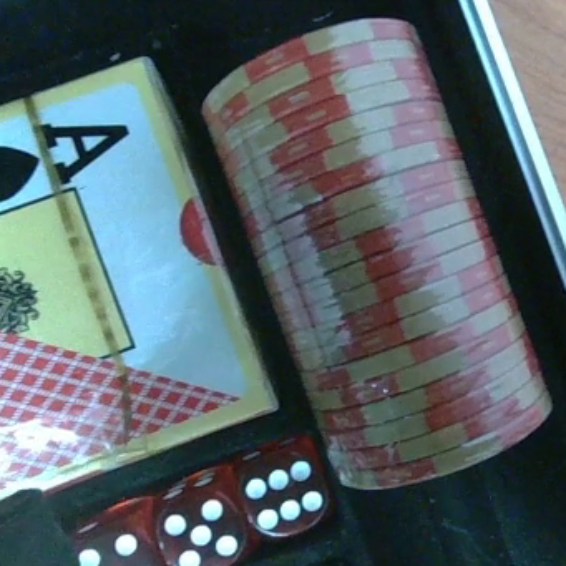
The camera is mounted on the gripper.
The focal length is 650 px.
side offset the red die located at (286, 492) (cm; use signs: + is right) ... -1.5
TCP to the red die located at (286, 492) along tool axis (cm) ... 1.8
